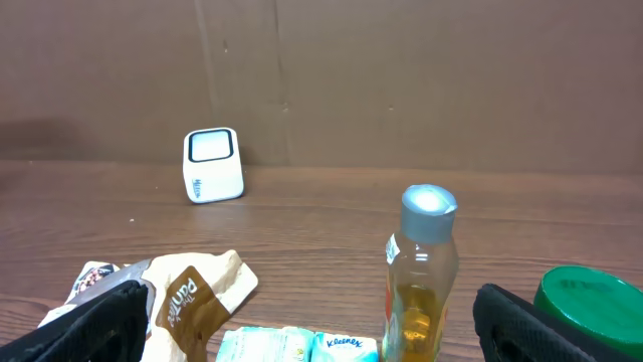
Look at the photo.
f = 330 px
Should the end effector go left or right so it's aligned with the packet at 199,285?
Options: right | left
left
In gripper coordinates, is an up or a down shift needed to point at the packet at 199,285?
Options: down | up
down
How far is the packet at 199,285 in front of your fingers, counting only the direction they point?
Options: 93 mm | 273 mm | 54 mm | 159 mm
159 mm
